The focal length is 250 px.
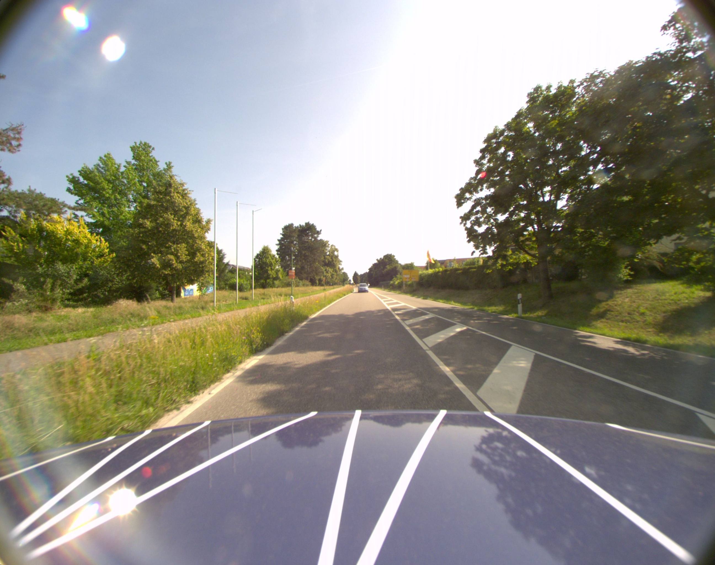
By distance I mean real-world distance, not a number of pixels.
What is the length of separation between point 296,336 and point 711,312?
42.6 feet

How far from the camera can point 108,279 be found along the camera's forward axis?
16551 millimetres

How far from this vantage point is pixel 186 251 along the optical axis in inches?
641

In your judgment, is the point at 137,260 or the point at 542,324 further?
the point at 137,260

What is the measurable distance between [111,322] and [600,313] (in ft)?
61.0

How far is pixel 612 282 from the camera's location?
1121 centimetres

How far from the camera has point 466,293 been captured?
2321 centimetres

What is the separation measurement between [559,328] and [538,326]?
24.3 inches

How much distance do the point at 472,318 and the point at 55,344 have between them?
13932 millimetres

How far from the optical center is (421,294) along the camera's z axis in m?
33.2

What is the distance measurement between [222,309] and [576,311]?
18.9m

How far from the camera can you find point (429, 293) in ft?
103

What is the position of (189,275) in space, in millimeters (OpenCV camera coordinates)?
(-10945, -637, 16233)

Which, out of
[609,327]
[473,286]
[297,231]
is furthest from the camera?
[297,231]

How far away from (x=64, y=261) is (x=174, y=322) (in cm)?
1187

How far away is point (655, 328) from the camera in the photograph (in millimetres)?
7694

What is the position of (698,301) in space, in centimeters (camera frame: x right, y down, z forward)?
(1146, 56, 848)

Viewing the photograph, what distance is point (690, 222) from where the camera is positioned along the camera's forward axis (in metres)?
6.21

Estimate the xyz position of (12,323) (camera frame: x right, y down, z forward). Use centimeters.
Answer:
(-967, 106, 701)

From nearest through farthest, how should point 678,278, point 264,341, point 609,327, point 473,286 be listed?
point 264,341 < point 609,327 < point 678,278 < point 473,286

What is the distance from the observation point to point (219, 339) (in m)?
5.33

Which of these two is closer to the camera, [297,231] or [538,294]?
[538,294]
